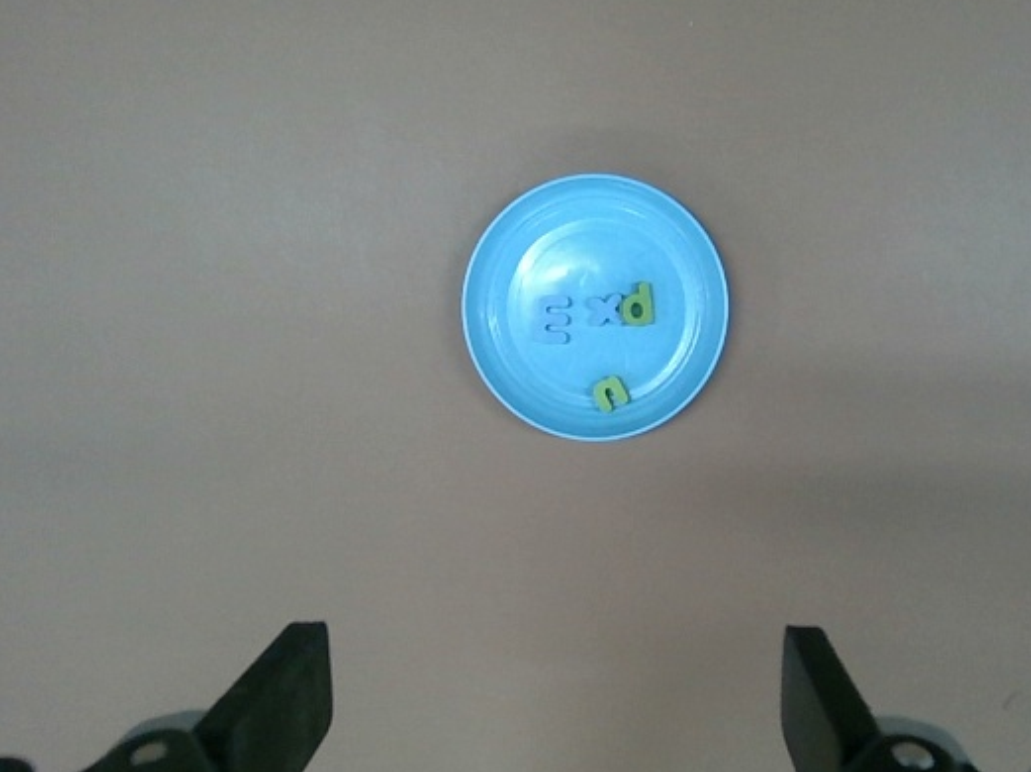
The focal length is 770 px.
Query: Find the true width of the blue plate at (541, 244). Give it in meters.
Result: 0.201
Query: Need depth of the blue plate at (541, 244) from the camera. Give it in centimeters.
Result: 58.3
